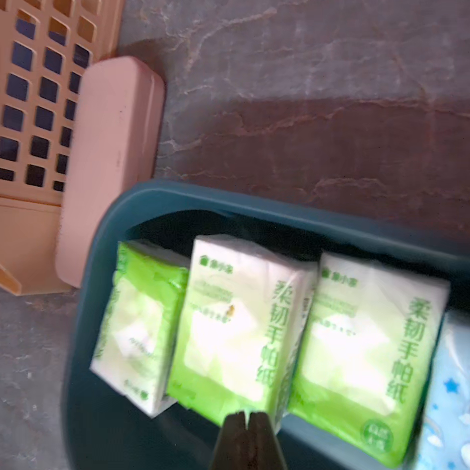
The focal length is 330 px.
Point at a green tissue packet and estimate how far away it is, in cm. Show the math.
Position in the image: (368, 343)
Edges: (343, 439), (386, 267)
Apparent size = sqrt((386 - 343)^2 + (439 - 267)^2) = 177 px
Physical size ≈ 7.1 cm
Depth = focal length * physical size / apparent size = 330 * 7.1 / 177 = 13.2 cm
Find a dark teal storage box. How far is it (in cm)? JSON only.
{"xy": [139, 459], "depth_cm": 19.6}
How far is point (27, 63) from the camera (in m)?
0.24
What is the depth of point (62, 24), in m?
0.26
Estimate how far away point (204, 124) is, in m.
0.24
